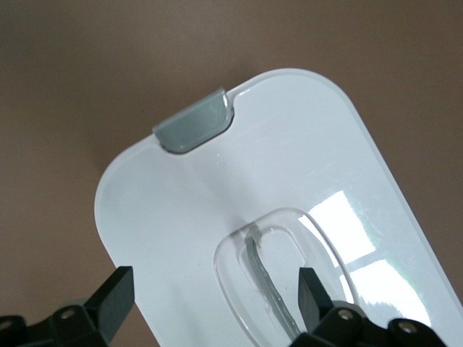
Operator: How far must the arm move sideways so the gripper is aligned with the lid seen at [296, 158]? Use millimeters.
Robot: 60 mm to the right
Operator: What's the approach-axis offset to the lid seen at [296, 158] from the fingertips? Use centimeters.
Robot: 6.4 cm
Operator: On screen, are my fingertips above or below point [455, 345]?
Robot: above
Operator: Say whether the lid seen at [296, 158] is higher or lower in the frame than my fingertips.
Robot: higher
